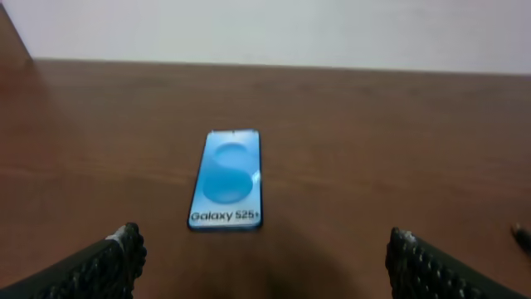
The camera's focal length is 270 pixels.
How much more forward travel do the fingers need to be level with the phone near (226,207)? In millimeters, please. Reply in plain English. The phone is 153 mm ahead.
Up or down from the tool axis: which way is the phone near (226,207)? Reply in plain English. It's down in the gripper's frame.
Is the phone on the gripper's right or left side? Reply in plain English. Left, no doubt.
